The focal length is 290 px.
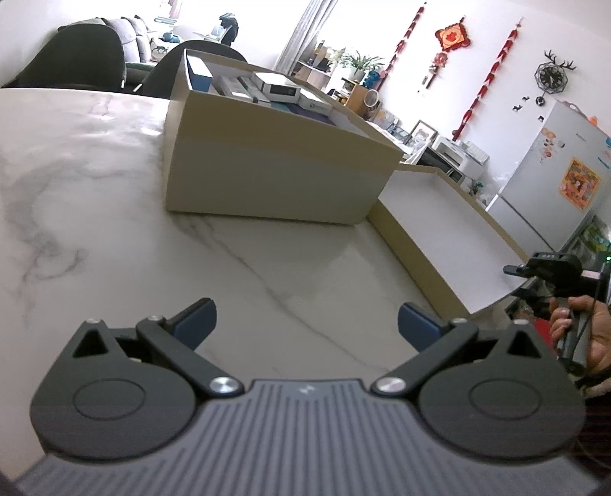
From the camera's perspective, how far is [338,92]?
127.63 inches

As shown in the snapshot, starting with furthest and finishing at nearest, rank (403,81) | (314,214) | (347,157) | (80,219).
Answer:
(403,81)
(314,214)
(347,157)
(80,219)

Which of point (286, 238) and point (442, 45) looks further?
point (442, 45)

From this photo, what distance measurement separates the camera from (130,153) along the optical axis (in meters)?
0.27

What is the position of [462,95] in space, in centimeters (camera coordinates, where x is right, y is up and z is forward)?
(137.3, 127.3, 201.3)

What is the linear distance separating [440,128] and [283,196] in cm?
254.5

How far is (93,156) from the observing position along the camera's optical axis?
239 mm

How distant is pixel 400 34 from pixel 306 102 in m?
3.44

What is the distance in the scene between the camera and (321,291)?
262 mm

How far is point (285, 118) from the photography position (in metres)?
0.20

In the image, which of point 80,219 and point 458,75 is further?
point 458,75

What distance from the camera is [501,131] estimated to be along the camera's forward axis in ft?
5.54

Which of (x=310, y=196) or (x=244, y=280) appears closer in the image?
(x=244, y=280)

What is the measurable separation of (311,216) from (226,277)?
0.12 meters

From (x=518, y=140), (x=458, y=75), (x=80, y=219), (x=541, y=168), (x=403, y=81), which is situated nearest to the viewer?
(x=80, y=219)

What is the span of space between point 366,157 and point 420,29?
3.40 m

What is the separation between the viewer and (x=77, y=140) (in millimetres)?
241

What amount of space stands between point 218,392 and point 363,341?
19.4 centimetres

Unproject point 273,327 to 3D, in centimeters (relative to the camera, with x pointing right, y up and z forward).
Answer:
(-2.6, -6.9, 20.7)

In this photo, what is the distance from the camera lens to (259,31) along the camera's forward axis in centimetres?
372.2

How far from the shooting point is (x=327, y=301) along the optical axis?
255mm

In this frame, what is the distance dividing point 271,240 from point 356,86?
3.29 m

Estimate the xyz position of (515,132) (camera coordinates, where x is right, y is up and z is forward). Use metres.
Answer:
(1.539, 0.782, 1.581)
